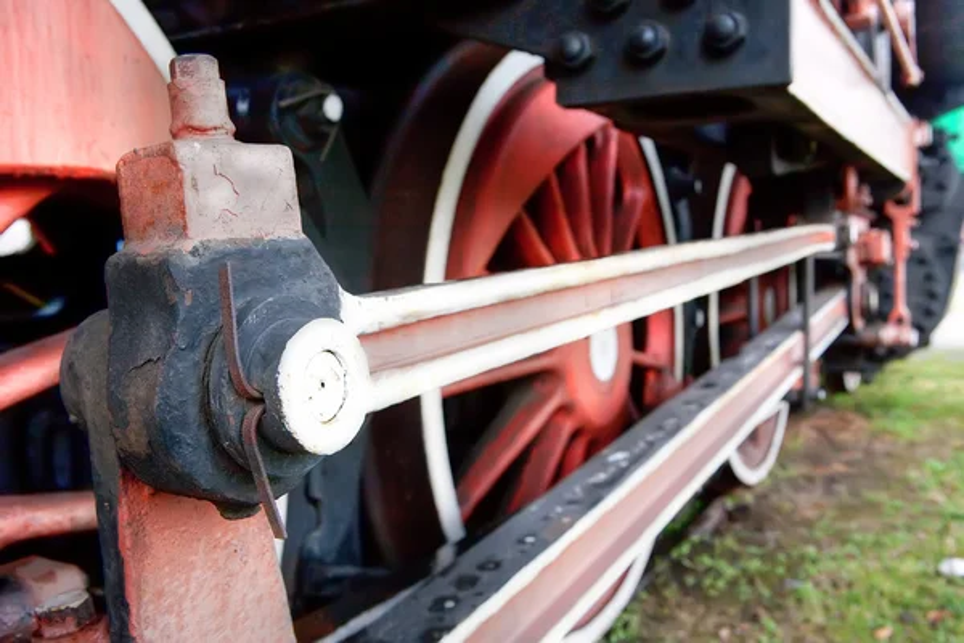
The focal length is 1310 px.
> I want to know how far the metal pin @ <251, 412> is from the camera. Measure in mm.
Estimated at 894mm.
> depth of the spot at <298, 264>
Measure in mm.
973mm.
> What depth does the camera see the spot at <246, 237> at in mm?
The depth is 946mm.
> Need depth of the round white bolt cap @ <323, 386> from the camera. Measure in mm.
About 902mm from the camera.
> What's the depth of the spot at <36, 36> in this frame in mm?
The depth is 1023mm.
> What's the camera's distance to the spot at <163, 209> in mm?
933mm.
